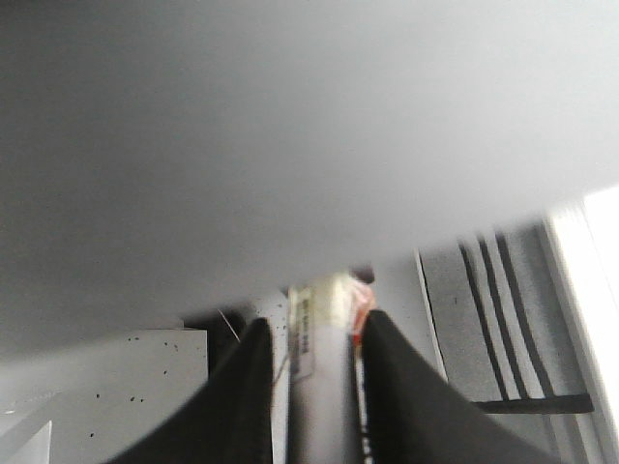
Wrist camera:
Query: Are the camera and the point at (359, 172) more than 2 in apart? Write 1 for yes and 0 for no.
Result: 1
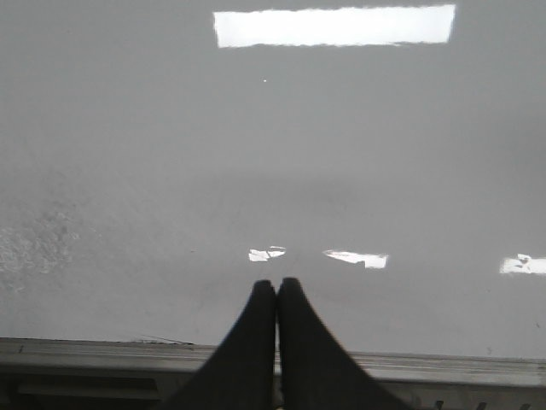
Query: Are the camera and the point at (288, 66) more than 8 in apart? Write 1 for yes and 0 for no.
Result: 1
